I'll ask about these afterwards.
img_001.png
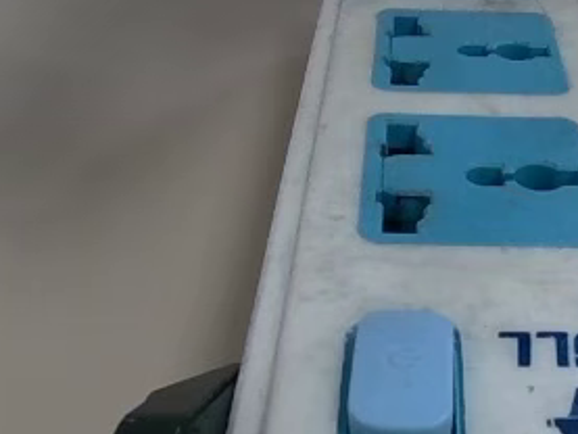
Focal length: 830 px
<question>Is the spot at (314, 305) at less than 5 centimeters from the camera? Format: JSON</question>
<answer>{"value": false}</answer>
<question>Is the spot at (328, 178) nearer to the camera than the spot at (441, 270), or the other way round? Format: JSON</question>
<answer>{"value": "spot at (441, 270)"}</answer>
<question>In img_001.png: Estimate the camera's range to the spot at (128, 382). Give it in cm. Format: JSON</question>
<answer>{"value_cm": 13.1}</answer>
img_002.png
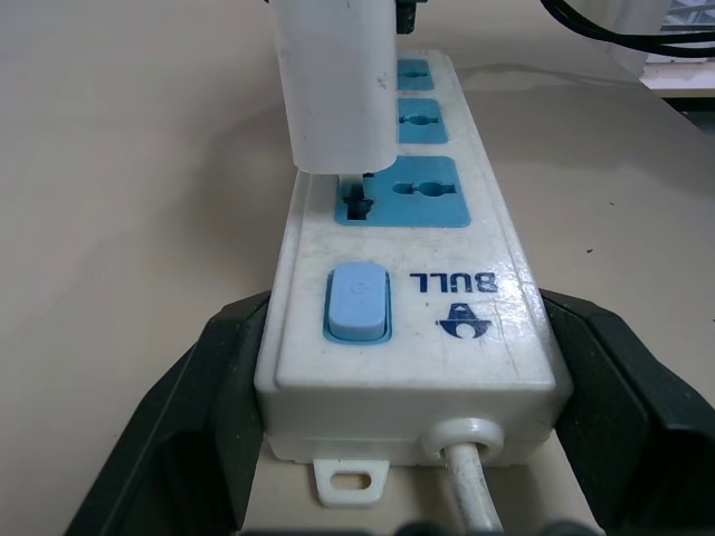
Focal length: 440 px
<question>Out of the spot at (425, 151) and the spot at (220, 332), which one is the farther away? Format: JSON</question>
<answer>{"value": "spot at (425, 151)"}</answer>
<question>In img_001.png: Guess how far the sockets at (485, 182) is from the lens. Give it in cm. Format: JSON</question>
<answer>{"value_cm": 12.0}</answer>
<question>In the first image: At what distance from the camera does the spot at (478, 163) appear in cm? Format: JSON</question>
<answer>{"value_cm": 11.9}</answer>
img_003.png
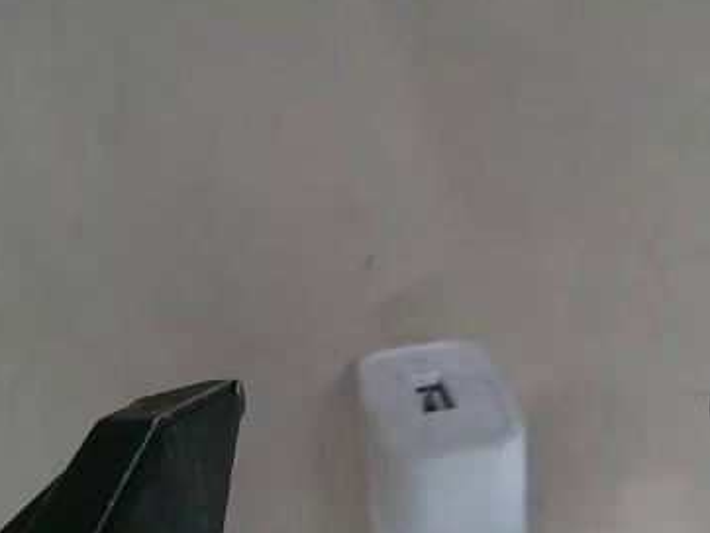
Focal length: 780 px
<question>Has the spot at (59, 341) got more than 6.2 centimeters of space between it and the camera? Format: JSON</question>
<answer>{"value": true}</answer>
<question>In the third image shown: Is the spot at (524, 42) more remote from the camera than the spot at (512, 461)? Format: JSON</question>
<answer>{"value": true}</answer>
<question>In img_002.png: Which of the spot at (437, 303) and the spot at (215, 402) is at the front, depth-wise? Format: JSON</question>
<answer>{"value": "spot at (215, 402)"}</answer>
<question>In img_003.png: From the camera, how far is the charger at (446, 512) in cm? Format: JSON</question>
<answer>{"value_cm": 11.2}</answer>
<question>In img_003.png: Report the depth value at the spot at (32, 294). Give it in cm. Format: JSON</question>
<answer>{"value_cm": 12.7}</answer>
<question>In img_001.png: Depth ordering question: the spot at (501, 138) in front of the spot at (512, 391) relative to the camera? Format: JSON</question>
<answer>{"value": false}</answer>
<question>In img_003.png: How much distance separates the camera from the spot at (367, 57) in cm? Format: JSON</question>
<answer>{"value_cm": 12.3}</answer>
